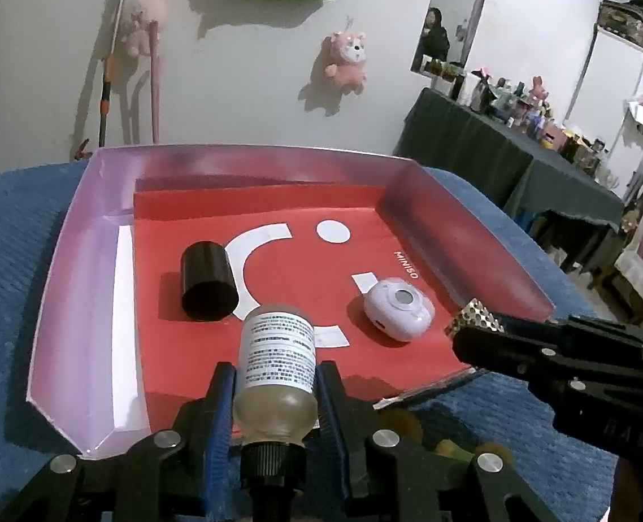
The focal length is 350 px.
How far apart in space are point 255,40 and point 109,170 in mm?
1114

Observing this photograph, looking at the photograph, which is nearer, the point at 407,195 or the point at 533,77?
the point at 407,195

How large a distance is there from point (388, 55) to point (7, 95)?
1539 millimetres

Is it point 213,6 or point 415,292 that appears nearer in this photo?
point 415,292

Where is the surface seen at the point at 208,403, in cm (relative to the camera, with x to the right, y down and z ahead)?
(-3.1, 4.0, 8.8)

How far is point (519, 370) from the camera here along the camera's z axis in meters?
0.131

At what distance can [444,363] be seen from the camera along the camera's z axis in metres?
0.240

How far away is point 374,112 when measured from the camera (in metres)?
1.444

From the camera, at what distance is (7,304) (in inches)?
6.76

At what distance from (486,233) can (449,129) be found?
3.943ft

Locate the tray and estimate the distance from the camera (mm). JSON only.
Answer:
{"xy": [73, 290], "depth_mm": 163}

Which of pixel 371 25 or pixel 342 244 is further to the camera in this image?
pixel 371 25

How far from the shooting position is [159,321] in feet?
0.677

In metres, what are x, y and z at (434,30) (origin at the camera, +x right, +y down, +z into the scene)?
(0.533, -1.017, 1.245)

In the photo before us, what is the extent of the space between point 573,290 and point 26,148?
5.555 ft

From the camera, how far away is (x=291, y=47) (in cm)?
114.1

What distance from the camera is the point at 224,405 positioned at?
9.1 centimetres

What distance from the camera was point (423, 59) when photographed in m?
1.336
